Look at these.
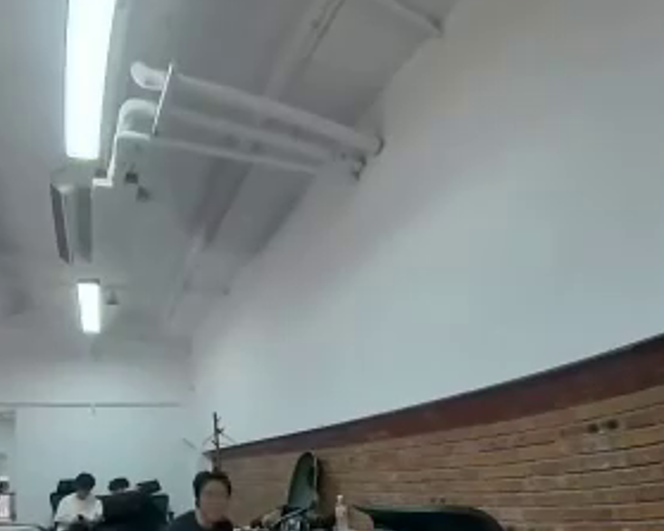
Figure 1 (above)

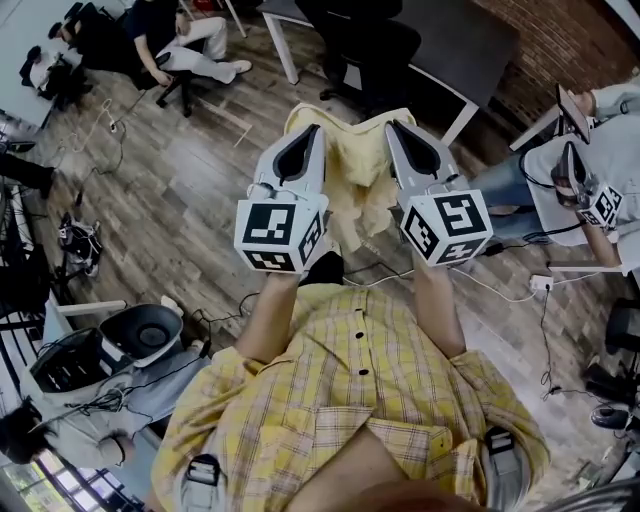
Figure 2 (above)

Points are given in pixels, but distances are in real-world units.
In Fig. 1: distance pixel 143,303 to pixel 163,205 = 8 feet.
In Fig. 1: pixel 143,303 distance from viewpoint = 13 feet.
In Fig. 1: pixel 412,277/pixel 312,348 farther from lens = Pixel 312,348.
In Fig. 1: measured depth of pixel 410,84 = 7 feet.
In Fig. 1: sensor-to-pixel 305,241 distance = 9 feet.
